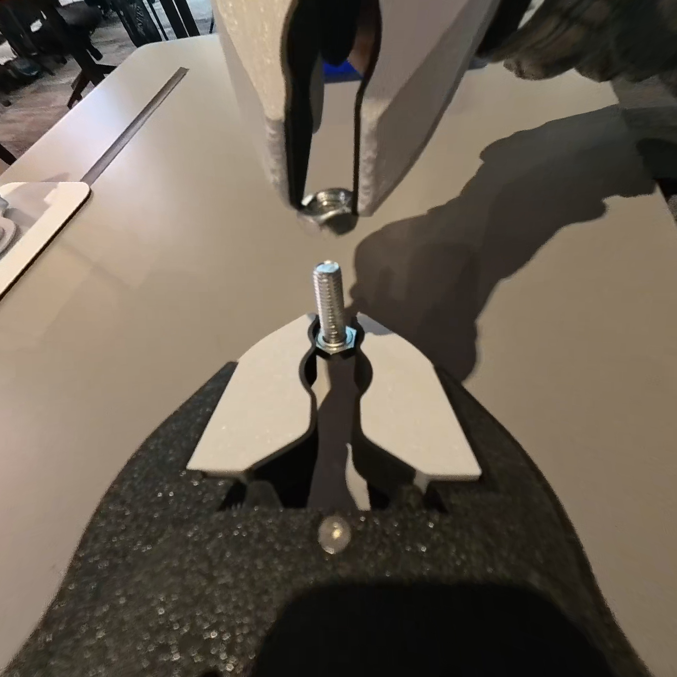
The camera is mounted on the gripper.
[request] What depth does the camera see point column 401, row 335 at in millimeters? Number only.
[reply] 198
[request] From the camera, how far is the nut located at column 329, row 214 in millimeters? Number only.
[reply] 80
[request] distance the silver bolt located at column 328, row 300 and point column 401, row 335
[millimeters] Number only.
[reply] 111
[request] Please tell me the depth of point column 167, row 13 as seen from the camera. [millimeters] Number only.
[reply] 2206
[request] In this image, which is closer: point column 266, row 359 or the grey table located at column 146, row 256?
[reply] point column 266, row 359
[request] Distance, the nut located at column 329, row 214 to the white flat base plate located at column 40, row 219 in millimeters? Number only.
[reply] 432
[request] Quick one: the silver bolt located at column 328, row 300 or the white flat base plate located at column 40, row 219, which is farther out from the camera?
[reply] white flat base plate
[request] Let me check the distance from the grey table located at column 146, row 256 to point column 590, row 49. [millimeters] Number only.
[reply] 351
